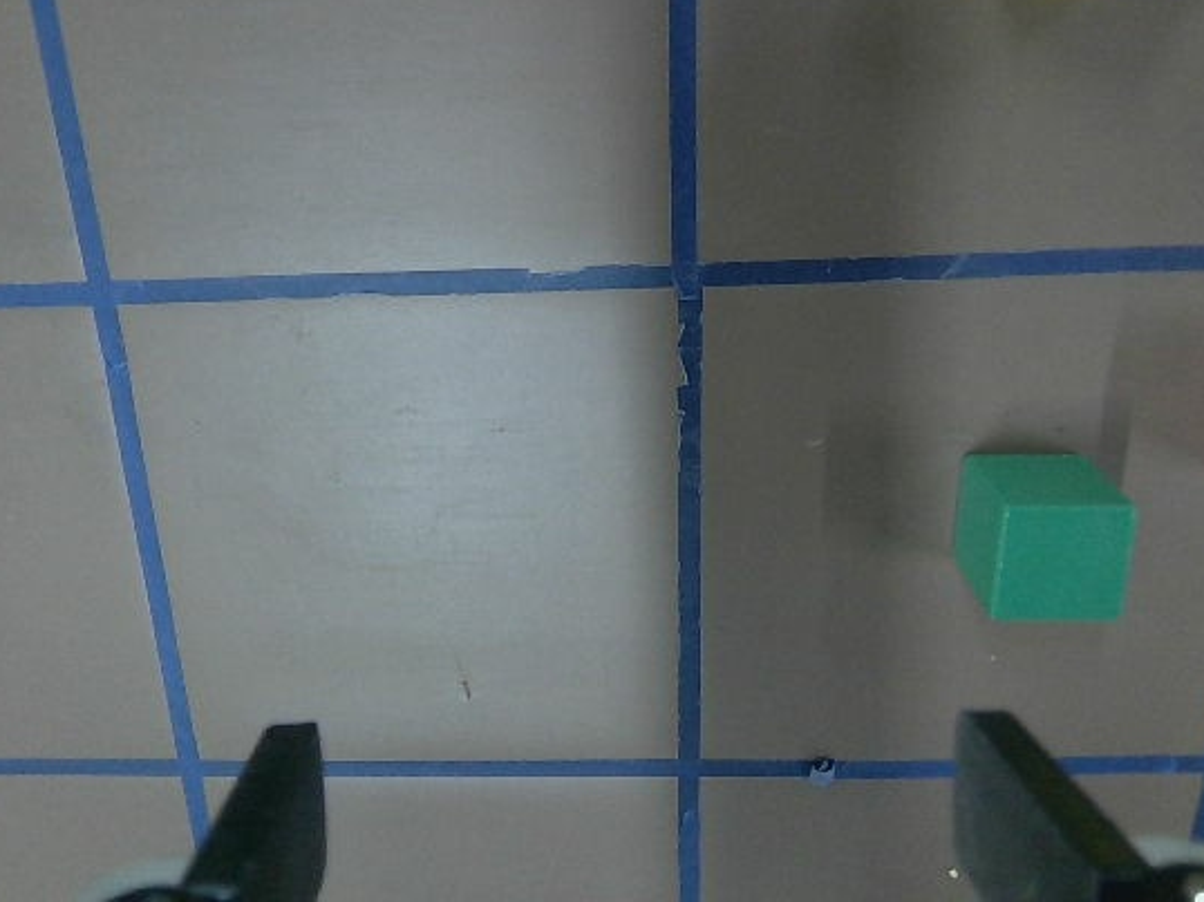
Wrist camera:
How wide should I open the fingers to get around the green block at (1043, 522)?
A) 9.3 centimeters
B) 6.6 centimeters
B

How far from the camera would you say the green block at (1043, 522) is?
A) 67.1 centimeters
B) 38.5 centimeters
B

